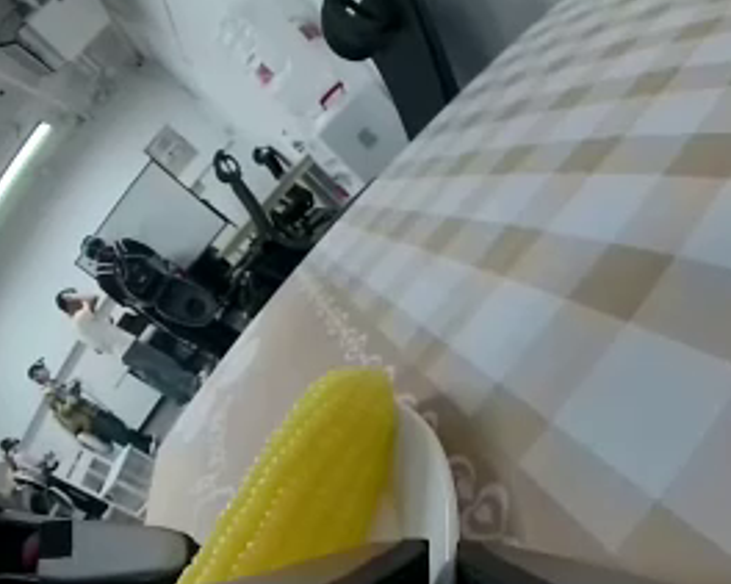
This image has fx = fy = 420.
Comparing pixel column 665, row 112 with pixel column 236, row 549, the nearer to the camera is pixel column 236, row 549.
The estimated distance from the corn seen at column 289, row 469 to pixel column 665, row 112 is 24 centimeters.
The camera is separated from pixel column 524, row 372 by 14 centimeters.
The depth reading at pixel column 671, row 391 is 9 centimeters.
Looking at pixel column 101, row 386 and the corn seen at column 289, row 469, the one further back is pixel column 101, row 386.
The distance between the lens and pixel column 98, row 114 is 428 centimeters.
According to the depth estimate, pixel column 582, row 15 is 41 centimeters from the camera.
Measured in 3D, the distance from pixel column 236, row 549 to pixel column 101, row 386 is 530 centimeters.
